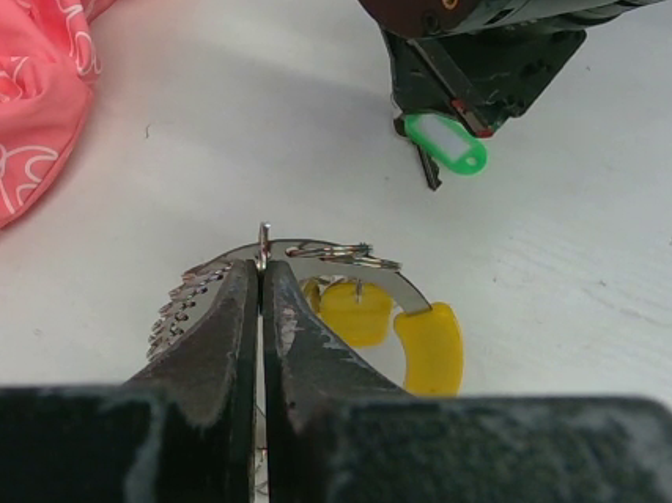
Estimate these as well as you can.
**How far is the green-tagged key at (x=441, y=135) from where the fingertips are? Roughly is fine.**
That's about 190 millimetres.

**Is the yellow-tagged key at (x=430, y=332) less than 40 millimetres away from the gripper tips or not? Answer yes or no.**
No.

